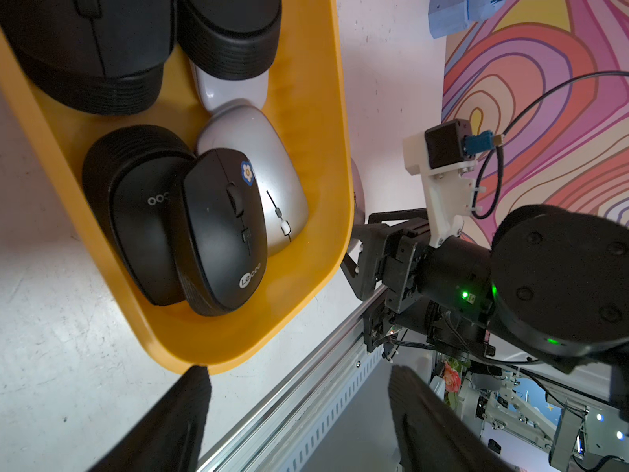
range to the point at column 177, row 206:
0.118 meters.
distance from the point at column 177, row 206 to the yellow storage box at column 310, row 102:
0.128 meters.
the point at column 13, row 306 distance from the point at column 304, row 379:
0.264 meters.
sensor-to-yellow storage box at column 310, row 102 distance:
0.197 meters.
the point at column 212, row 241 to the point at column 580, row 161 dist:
0.664 meters.
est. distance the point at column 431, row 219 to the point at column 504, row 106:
0.476 meters.
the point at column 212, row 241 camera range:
0.127 meters.
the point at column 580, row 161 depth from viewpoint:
0.508 meters.
